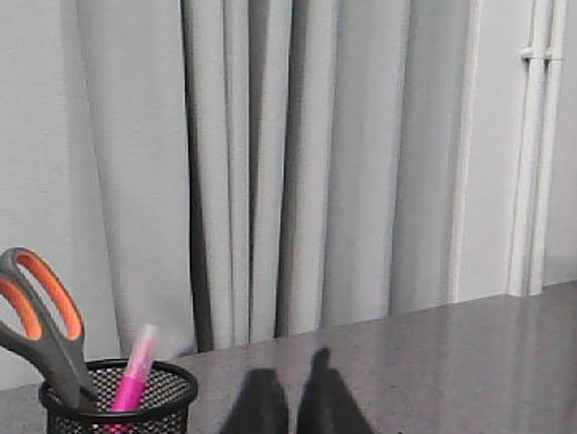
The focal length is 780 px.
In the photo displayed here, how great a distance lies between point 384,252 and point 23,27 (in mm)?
496

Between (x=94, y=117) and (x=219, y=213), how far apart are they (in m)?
0.16

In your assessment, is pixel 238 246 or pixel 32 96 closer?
pixel 32 96

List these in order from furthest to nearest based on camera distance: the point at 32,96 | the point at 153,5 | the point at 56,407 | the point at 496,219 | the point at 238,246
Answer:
the point at 496,219, the point at 238,246, the point at 153,5, the point at 32,96, the point at 56,407

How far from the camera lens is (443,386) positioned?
0.74 meters

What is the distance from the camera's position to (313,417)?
97mm

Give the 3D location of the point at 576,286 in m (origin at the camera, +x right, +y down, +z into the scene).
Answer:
(0.431, 0.104, 1.180)

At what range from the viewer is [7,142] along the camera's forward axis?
654 millimetres

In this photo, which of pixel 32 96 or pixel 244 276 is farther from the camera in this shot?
pixel 244 276

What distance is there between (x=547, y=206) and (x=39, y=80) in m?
0.76

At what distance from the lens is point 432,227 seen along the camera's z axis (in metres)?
1.01

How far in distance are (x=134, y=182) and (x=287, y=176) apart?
18.7 cm

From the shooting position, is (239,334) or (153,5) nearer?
(153,5)

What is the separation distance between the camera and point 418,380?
748 mm

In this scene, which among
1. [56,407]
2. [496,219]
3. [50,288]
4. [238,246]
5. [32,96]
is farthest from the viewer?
[496,219]

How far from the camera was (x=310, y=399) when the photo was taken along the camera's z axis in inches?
4.08

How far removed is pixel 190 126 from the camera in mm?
773

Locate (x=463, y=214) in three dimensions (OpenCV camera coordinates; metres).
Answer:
(0.230, -0.003, 1.032)

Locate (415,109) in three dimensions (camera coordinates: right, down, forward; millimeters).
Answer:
(157, -134, 972)

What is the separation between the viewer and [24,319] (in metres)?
0.45

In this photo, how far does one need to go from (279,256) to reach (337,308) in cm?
11.5

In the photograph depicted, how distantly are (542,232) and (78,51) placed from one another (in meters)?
0.72

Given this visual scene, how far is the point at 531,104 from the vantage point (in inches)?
42.22
